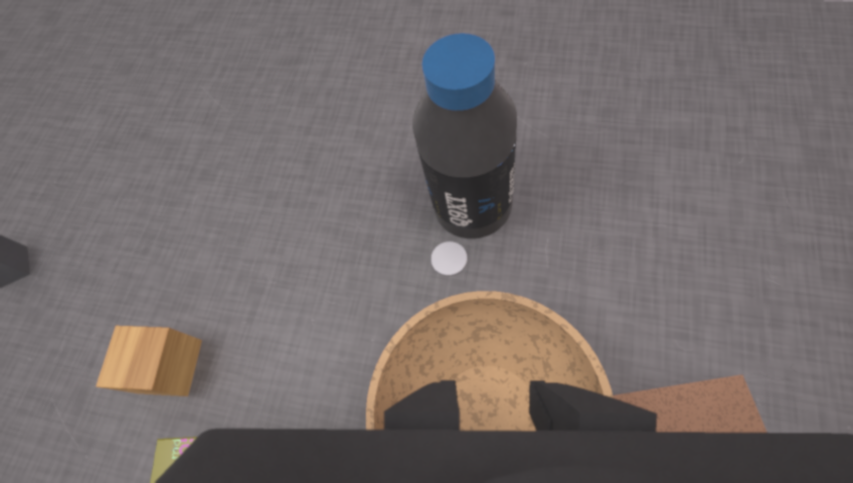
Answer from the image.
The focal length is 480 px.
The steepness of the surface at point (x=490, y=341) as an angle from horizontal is 50°.
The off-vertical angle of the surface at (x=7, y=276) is 0°.
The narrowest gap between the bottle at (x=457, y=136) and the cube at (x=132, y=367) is 0.16 m.
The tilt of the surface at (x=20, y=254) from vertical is 0°.
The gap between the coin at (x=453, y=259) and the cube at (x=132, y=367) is 0.15 m.
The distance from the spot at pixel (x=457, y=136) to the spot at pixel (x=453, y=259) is 0.10 m.
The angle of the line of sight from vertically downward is 25°.
